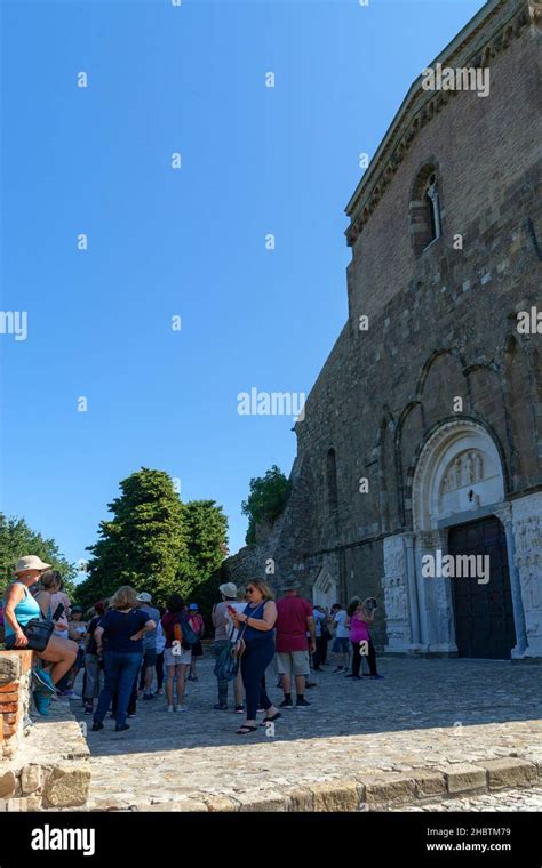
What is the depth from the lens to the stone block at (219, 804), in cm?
386.2
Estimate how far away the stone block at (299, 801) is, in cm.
401.2
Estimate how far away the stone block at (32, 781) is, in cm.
371.5
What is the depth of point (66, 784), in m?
3.771
